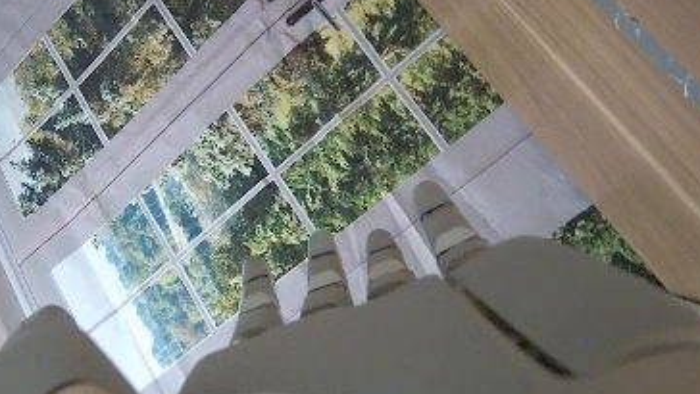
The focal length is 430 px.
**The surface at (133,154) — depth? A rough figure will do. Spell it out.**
Six hundred twenty-eight millimetres.

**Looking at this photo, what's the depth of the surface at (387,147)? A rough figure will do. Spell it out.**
Five hundred ninety-eight millimetres.

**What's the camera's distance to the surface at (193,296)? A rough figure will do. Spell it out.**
Six hundred three millimetres.

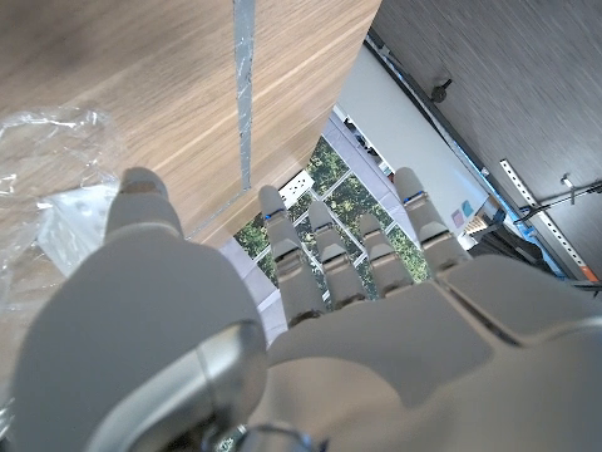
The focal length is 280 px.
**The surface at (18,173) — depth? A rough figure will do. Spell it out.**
One hundred seventy-three millimetres.

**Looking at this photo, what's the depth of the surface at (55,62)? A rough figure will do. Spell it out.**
One hundred forty-two millimetres.

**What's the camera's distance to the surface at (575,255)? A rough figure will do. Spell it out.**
One thousand five hundred seventy-nine millimetres.

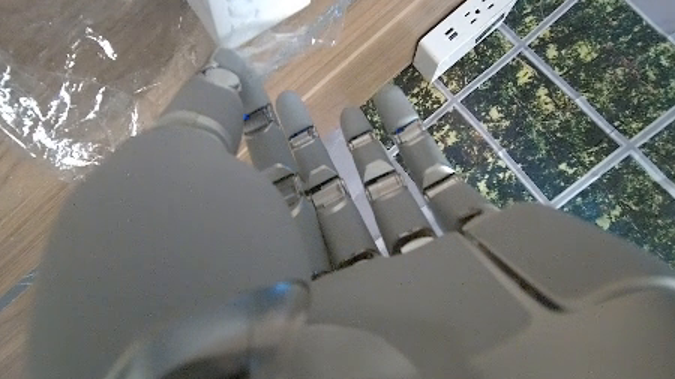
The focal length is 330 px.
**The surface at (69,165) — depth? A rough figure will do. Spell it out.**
Two hundred eighteen millimetres.

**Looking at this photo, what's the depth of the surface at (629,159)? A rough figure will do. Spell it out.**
Four hundred eighty-eight millimetres.

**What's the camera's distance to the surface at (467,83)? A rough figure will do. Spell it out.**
Five hundred forty millimetres.

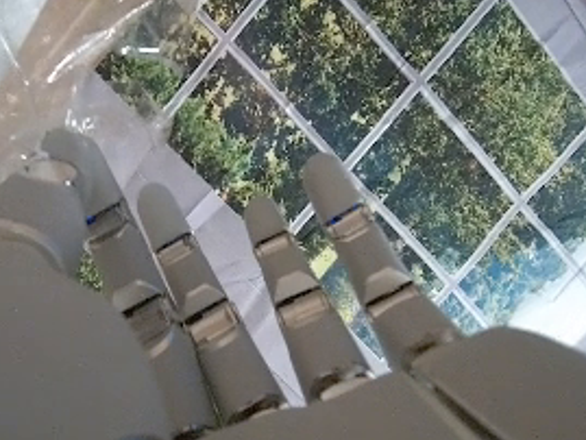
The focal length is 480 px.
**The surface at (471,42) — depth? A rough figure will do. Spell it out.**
Six hundred sixty-two millimetres.

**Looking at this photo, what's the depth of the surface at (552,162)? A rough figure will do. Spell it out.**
Seven hundred two millimetres.

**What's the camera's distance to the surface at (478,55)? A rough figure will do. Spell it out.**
Six hundred sixty-five millimetres.

